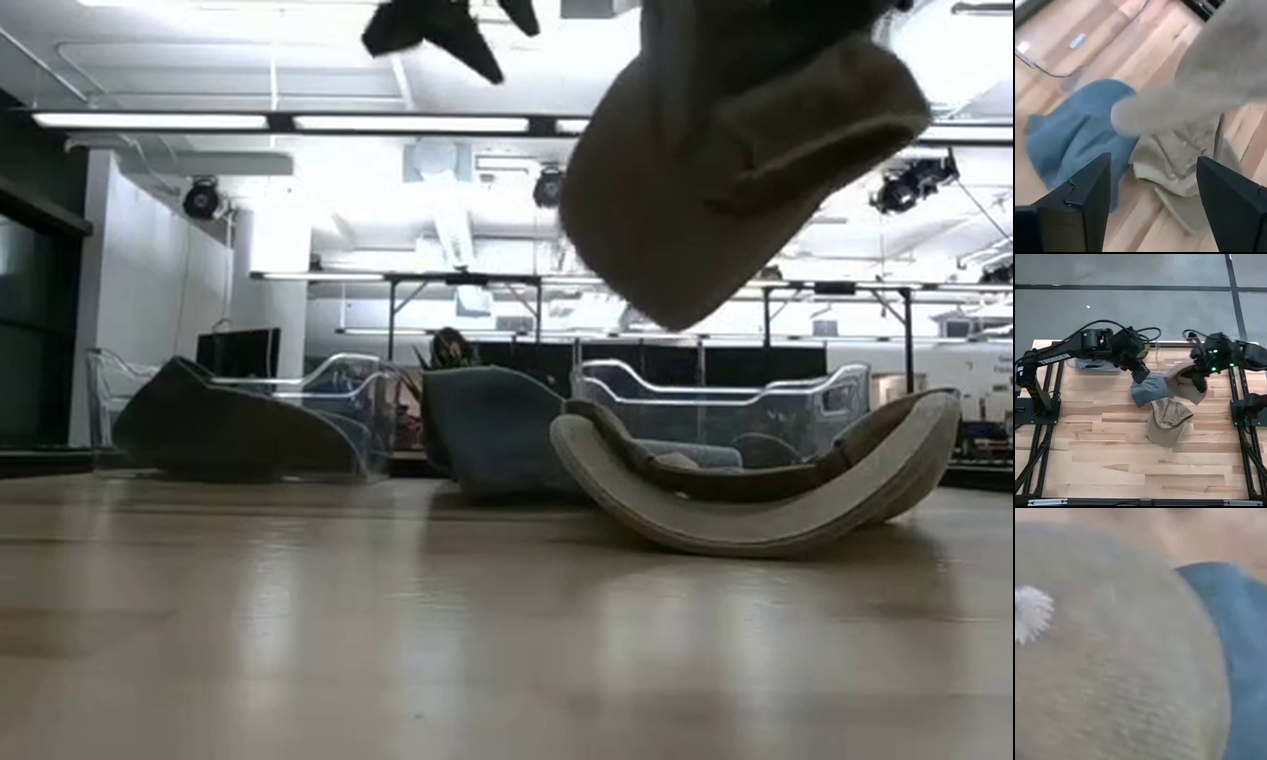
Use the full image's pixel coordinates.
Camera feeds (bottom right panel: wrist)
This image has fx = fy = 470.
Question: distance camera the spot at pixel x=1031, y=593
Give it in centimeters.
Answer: 7.2 centimeters.

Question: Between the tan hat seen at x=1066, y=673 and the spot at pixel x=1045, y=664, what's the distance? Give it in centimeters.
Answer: 0.3 centimeters.

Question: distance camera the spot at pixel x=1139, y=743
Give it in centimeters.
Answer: 6.3 centimeters.

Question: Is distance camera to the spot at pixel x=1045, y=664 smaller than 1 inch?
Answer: No.

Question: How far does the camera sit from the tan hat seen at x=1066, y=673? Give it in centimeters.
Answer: 6.6 centimeters.

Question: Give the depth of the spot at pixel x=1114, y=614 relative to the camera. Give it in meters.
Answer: 0.074 meters.

